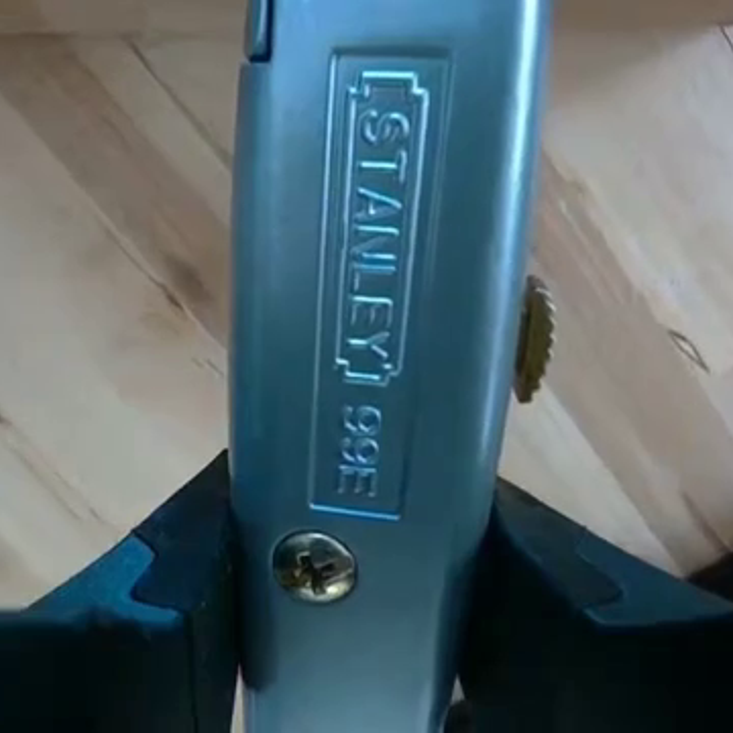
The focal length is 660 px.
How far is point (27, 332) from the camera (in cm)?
25.2
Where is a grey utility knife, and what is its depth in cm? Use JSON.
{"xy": [387, 123], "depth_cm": 6.0}
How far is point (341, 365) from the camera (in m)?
0.067
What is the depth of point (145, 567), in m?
0.066
